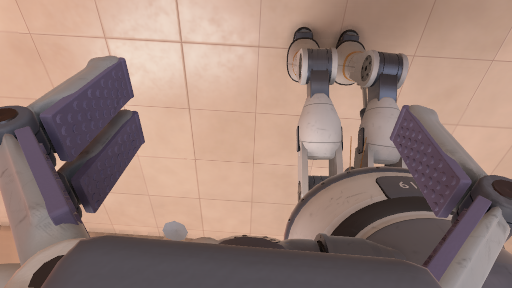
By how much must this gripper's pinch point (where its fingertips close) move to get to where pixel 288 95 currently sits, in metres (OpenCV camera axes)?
(0.136, -0.194, 1.090)

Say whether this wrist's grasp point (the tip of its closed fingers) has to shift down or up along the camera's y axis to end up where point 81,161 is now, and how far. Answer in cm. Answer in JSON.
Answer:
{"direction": "down", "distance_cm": 2.1}

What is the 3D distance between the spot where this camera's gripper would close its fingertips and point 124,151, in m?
0.07

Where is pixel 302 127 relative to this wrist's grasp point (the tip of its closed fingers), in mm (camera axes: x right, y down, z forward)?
(106, -24, 541)

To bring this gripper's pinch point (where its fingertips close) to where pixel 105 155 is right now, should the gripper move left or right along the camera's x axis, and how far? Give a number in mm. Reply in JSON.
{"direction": "left", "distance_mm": 63}

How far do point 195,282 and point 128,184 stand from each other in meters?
1.76

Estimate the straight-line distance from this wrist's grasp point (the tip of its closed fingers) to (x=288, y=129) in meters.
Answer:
1.21

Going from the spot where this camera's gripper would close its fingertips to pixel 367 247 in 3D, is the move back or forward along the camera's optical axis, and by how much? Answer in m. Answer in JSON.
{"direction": "forward", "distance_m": 0.162}

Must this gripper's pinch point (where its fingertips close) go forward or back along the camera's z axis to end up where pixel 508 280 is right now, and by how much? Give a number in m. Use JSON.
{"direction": "forward", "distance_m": 0.120}

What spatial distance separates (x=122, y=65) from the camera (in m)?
0.12

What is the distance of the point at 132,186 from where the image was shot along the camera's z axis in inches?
63.66

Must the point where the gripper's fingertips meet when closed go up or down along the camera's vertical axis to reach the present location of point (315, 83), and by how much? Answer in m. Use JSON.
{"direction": "up", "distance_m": 0.134}

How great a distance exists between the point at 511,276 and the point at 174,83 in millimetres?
1181

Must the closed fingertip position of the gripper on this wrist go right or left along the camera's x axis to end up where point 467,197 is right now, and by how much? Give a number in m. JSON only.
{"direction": "right", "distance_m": 0.063}

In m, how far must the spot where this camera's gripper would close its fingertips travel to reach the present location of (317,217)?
0.33

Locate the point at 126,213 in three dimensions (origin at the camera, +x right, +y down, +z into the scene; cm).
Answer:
(-80.6, 43.3, 176.9)

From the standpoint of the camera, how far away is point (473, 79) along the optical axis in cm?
113.8

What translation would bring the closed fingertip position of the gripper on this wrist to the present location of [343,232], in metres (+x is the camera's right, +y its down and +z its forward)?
(0.112, 0.132, 0.246)

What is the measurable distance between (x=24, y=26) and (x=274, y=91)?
1.01m

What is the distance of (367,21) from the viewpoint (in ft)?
3.37
